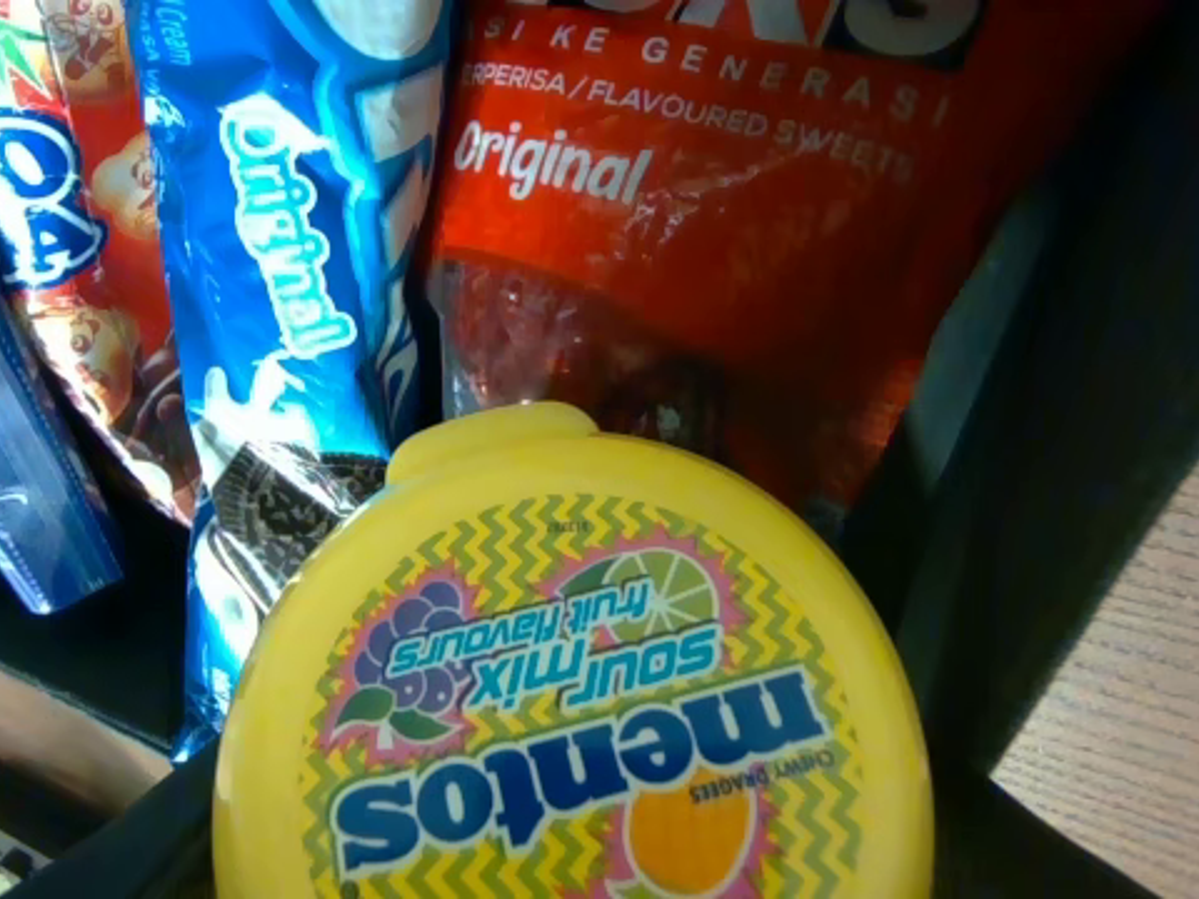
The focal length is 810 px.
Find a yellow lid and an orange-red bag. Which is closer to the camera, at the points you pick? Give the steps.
Yellow lid: at (573, 702), depth: about 6.8 cm
Orange-red bag: at (740, 166), depth: about 9.3 cm
Compare the depths: 6.8 < 9.3
Closer to the camera: yellow lid
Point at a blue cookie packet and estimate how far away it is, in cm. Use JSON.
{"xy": [291, 83], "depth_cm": 9.1}
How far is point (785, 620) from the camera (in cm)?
7.0
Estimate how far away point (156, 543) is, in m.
0.18
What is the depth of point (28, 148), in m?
0.11
